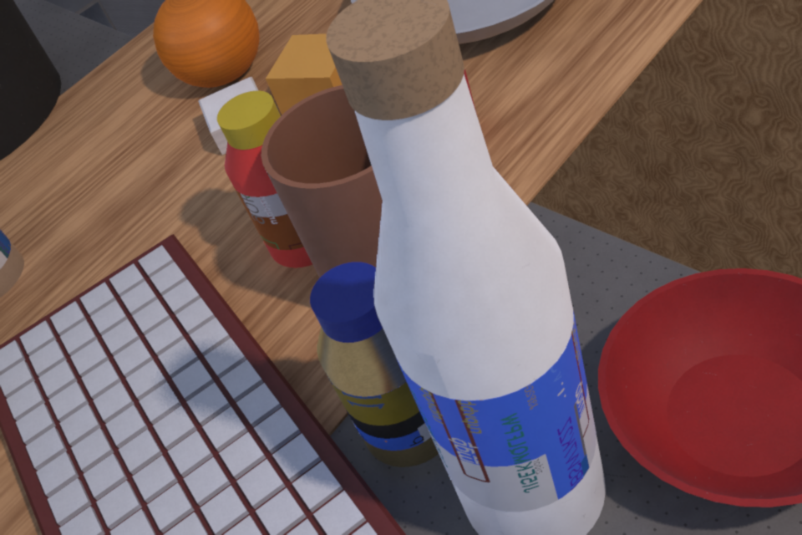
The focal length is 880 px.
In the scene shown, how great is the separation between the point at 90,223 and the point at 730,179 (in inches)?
24.85

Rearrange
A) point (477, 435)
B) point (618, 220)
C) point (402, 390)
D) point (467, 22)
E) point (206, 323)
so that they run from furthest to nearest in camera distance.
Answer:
point (618, 220) > point (467, 22) > point (206, 323) > point (402, 390) > point (477, 435)

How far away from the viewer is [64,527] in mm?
398

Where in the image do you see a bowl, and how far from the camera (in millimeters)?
(712, 385), 378 millimeters

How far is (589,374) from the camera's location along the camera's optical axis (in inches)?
15.83

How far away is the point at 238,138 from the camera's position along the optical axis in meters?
0.44

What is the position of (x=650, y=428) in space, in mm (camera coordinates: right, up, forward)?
(103, -67, 365)

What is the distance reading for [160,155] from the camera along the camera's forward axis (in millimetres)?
602

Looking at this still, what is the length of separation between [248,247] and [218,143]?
0.10 m

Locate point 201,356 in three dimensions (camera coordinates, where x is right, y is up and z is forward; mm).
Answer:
(-101, -45, 449)

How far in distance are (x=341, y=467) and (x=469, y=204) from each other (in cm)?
18.9

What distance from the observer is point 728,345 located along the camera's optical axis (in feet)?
1.27

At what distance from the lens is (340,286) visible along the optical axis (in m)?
0.34

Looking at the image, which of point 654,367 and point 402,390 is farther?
point 654,367

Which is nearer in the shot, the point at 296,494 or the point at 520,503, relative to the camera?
the point at 520,503

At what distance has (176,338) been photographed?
18.04 inches

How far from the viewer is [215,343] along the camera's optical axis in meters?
0.45

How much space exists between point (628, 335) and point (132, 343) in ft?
0.84
